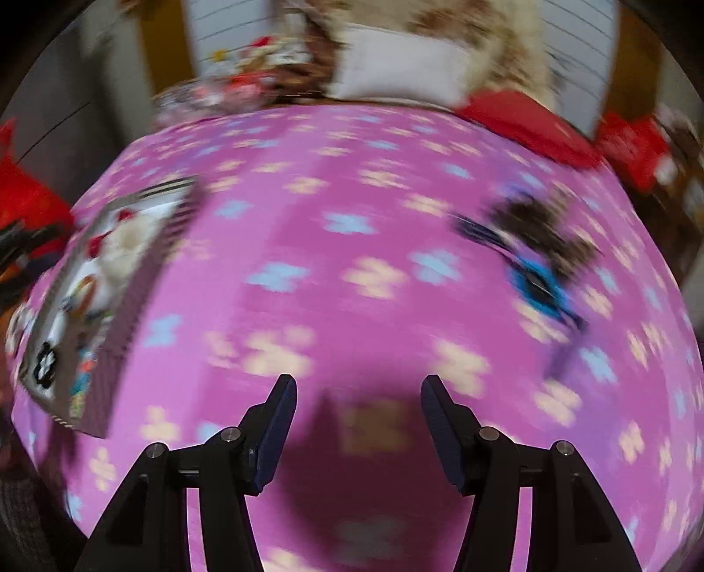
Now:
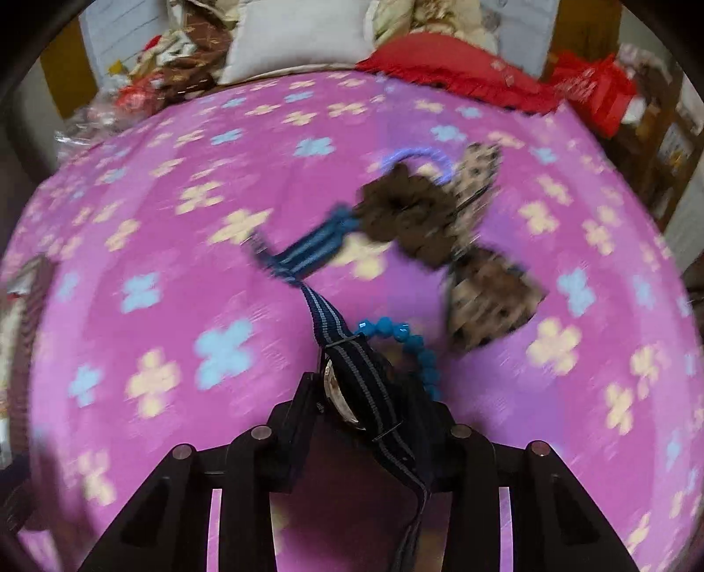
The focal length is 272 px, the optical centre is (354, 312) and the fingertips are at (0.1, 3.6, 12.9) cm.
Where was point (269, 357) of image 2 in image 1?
[472, 277]
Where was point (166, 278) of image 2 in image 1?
[375, 219]
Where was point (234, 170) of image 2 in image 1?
[402, 169]
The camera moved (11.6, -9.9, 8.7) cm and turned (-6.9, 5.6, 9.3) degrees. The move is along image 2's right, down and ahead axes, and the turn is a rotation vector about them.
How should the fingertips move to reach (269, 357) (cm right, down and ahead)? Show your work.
Match in image 1: (472, 277)
Lens distortion: too large to triangulate
Depth by eye ~ 13.8 cm
Right of the camera ~ -4.5 cm
Down from the camera ~ 2.4 cm
Offset = (right, down, depth) - fingertips = (-4.5, 2.4, 13.8) - (0.1, 3.6, 12.9) = (-4.6, -1.2, 0.9) cm
If I closed now, would that point be between the fingertips? maybe
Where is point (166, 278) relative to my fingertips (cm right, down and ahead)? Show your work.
Match in image 1: (375, 219)
Lens distortion: too large to triangulate
Depth by eye ~ 16.2 cm
Right of the camera ~ -13.7 cm
Down from the camera ~ -2.5 cm
Offset = (right, down, depth) - fingertips = (-13.7, -2.5, 16.2) - (0.1, 3.6, 12.9) = (-13.8, -6.1, 3.3) cm
If I closed now, would that point be between the fingertips? no
